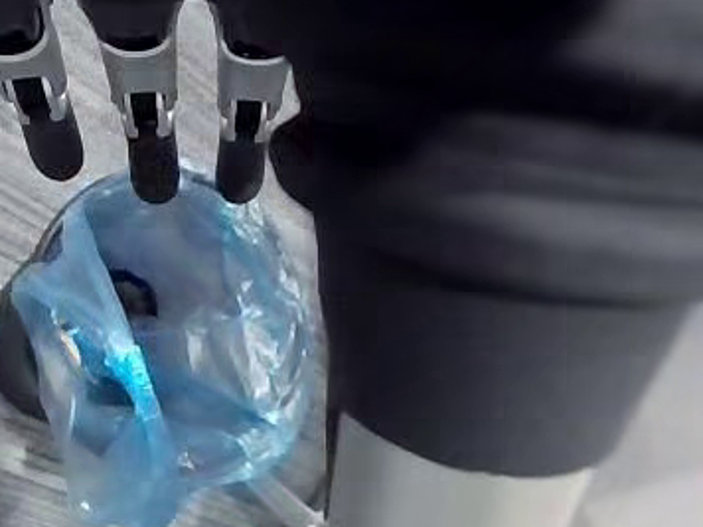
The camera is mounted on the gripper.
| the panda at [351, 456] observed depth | No panda in this image. |
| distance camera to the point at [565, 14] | 57 mm. |
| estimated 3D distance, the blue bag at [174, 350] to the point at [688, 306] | 480 mm. |
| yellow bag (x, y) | No yellow bag visible. |
